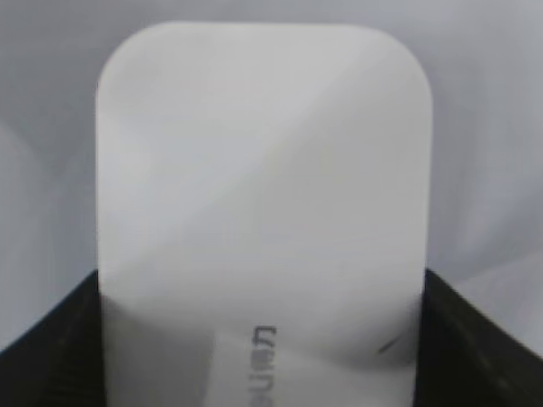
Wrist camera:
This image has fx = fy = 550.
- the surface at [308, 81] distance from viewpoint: 10 cm
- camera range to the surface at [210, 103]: 10 cm
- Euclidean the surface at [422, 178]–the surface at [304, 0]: 5 cm
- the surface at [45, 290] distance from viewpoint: 15 cm
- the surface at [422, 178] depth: 10 cm
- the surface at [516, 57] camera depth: 13 cm
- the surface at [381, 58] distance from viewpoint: 10 cm
